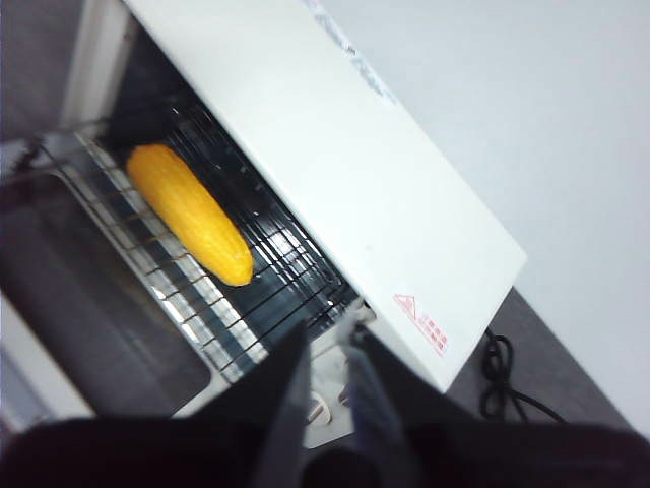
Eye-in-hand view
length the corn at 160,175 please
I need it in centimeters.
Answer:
13.5 cm
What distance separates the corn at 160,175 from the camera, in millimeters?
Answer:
351 mm
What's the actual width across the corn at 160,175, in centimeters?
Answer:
4.1 cm
